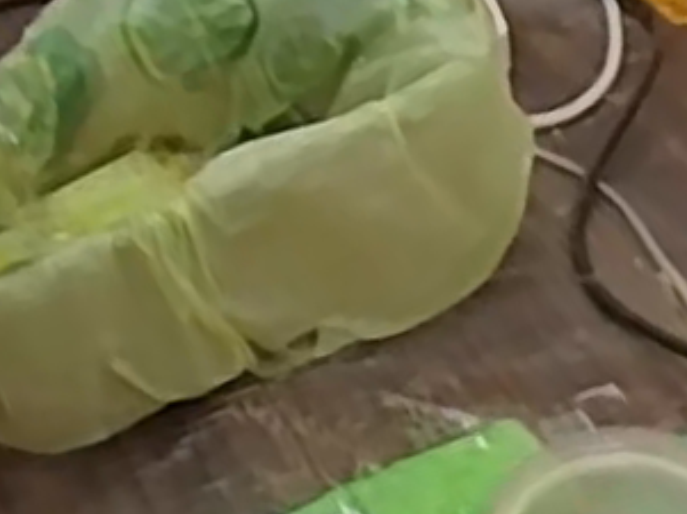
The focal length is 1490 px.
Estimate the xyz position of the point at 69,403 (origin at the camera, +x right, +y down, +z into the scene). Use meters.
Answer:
(-0.122, 0.065, 0.656)

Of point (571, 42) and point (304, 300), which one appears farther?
point (571, 42)

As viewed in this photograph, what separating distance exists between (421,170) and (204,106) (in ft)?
0.448

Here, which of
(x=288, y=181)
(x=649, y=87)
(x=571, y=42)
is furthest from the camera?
(x=571, y=42)

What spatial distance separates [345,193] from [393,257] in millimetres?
44

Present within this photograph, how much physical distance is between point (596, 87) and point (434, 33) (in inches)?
7.44

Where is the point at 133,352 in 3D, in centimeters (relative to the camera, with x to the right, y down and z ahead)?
(-9.3, 4.2, 65.4)

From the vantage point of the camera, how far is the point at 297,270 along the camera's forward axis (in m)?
0.680

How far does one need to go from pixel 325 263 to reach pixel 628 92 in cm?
27.1

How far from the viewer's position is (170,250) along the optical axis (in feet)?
2.085

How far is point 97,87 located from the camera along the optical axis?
0.739 meters

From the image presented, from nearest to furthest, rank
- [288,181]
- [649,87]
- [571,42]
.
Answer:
[288,181] → [649,87] → [571,42]

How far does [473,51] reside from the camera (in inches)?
27.06

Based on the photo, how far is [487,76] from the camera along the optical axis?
0.683 metres

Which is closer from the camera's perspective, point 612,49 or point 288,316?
point 288,316

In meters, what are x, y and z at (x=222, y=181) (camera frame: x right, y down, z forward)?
(-0.053, -0.033, 0.658)

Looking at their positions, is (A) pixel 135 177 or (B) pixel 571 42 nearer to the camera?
(A) pixel 135 177

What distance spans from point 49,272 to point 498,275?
0.235 meters

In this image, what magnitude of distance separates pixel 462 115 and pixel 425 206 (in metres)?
0.045

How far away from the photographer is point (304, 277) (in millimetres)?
683

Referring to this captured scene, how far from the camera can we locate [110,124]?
759 mm

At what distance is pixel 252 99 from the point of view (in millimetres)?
769

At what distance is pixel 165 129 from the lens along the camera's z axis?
770 mm
